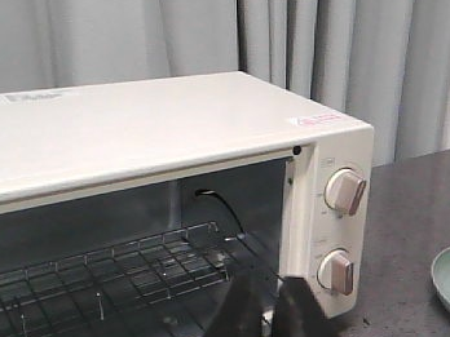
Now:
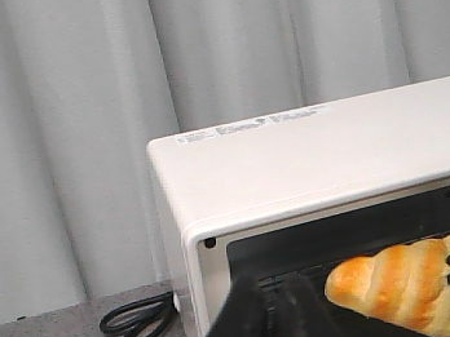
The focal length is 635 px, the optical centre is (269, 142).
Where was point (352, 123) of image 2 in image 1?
[100, 108]
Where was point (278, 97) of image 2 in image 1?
[24, 79]
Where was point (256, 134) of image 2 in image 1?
out of view
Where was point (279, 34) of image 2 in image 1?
[30, 10]
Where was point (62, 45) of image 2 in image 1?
out of view
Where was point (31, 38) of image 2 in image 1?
out of view
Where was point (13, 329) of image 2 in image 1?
out of view
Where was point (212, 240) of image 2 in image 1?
out of view
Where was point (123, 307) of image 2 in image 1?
out of view
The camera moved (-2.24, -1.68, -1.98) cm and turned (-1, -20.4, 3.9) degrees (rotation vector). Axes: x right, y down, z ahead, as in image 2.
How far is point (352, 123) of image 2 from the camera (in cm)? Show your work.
Match in image 1: (100, 108)
Lens distortion: small
Corrected for the turn = (100, 108) rotated by (1, 20.4, -3.9) degrees = (328, 102)
Disparity in x = 328 - 352 = -24 px
Pixels from centre = 328 - 269 = 59 px
Depth = (focal length * move right - pixels from centre * move ahead) / disparity = (635 * (-2.24) - 59 * (-1.98)) / (-24) = (-1422.4 - (-116.82)) / (-24) = -1305.58 / (-24) = 54.4 cm
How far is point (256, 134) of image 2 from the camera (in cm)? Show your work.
Match in image 1: out of view, so can't triangulate
Depth ~ 54.4 cm
